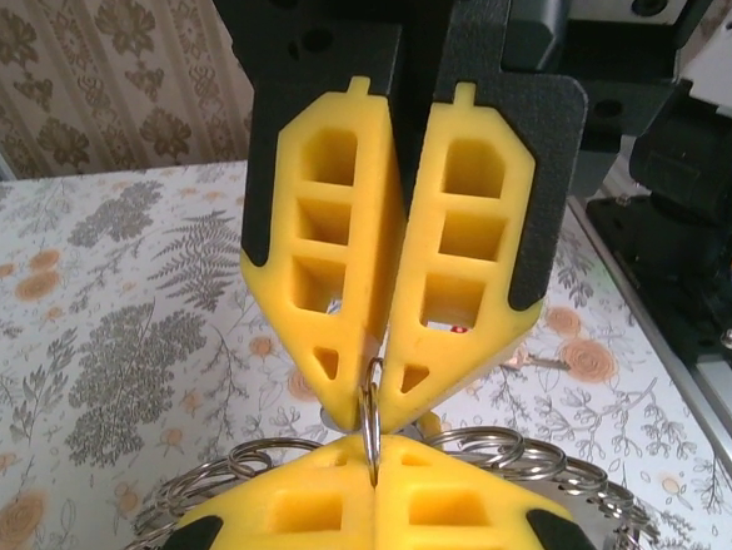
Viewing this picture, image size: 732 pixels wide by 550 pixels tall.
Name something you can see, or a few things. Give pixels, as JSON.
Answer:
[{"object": "keyring", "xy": [516, 455]}]

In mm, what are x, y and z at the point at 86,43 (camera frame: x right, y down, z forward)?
(-332, -275, 576)

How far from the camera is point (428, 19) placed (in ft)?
0.308

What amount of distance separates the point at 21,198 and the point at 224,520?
683 millimetres

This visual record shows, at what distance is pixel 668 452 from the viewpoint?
302 mm

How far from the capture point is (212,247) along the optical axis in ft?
1.619

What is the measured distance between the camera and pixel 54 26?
1.846 ft

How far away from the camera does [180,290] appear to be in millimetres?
449

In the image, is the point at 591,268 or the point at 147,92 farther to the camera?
the point at 147,92

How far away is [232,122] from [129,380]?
39.2 centimetres

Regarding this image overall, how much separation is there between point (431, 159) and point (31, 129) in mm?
743

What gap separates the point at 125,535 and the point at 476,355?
0.296 metres

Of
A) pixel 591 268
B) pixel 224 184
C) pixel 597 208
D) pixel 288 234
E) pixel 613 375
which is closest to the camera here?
pixel 288 234

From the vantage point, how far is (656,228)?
1.268 feet

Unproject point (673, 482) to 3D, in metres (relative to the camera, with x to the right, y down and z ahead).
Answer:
(0.184, 0.124, 0.288)

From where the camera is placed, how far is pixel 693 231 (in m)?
0.366

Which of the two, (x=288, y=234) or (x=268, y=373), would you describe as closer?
(x=288, y=234)

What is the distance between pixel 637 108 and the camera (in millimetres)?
112
